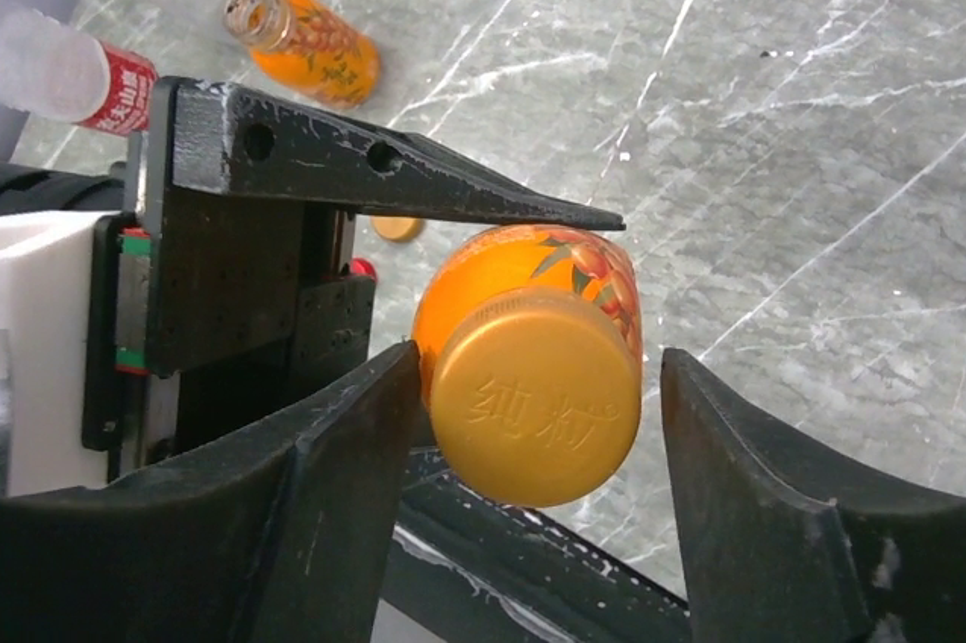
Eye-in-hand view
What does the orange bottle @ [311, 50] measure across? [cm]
I'd say 6.0 cm.
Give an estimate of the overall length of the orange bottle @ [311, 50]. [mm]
Estimated 113 mm.
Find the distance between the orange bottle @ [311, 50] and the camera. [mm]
Somewhere near 440 mm.
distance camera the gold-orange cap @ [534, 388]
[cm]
11.9 cm from the camera.
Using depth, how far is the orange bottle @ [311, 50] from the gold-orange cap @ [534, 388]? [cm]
Roughly 39.9 cm in a straight line.
